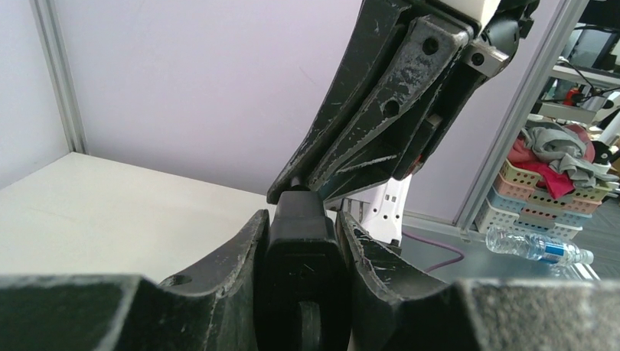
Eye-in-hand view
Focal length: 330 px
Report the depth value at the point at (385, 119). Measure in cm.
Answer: 15.9 centimeters
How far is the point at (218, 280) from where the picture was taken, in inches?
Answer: 2.9 inches
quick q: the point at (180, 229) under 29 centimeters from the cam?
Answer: no
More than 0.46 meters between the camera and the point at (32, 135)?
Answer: yes
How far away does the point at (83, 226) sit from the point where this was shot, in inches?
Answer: 24.8 inches
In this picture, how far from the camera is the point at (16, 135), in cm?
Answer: 71.5 centimeters
